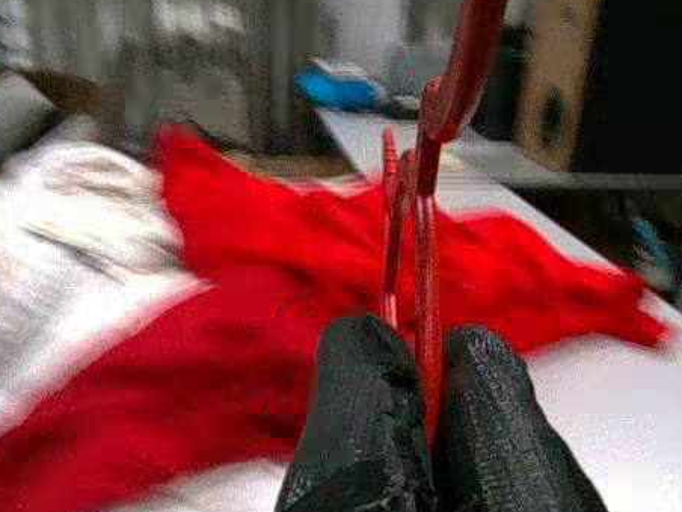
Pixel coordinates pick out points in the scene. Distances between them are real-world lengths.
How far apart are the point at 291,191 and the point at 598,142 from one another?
68.3 centimetres

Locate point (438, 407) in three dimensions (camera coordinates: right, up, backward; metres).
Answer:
(0.012, -0.019, -0.075)

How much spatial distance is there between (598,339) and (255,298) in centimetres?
27.8

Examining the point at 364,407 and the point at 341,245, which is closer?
the point at 364,407

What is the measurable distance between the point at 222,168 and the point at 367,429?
0.43 m

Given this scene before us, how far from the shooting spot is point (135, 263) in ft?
1.33

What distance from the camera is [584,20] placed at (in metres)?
0.92

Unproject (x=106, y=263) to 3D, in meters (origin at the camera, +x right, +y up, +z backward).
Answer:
(-0.150, -0.005, -0.397)

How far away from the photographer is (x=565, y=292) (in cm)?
47.4

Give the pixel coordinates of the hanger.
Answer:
(445, 95)

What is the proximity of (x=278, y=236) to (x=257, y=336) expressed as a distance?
10.9 cm

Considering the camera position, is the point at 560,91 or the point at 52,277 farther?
the point at 560,91

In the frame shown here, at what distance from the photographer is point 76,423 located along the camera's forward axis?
0.932 feet

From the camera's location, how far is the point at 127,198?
45.9cm

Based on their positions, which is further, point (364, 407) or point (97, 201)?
point (97, 201)

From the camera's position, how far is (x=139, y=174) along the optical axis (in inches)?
19.11

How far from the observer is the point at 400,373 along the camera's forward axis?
0.07m

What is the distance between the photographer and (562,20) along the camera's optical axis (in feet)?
3.25
